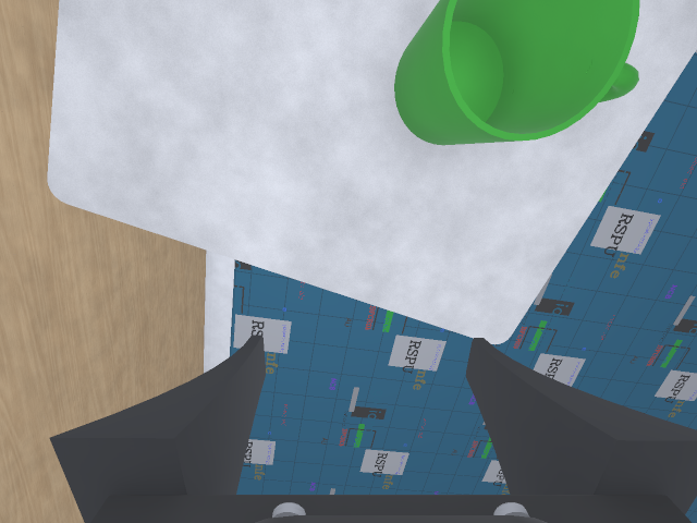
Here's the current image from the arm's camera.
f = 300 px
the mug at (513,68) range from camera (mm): 209
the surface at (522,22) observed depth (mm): 182
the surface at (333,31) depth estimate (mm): 211
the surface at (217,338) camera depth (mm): 1273
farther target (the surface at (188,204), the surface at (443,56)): surface at (188,204)
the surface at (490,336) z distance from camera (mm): 304
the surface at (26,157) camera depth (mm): 419
